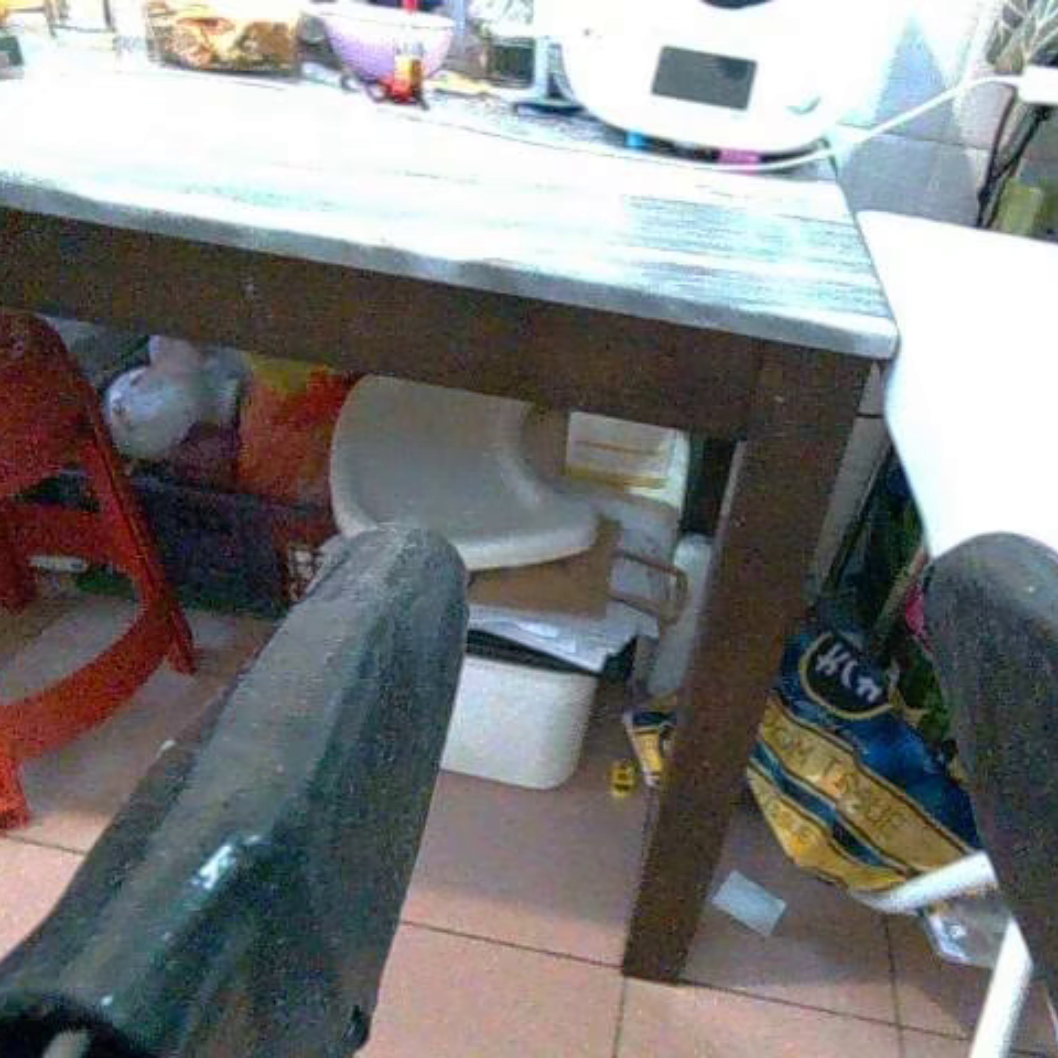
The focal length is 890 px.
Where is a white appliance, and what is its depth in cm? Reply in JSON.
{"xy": [735, 76], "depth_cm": 78.1}
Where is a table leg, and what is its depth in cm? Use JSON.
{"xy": [807, 395], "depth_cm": 49.9}
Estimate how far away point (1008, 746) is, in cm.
8.4
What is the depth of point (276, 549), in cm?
115.6
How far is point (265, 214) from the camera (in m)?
0.483
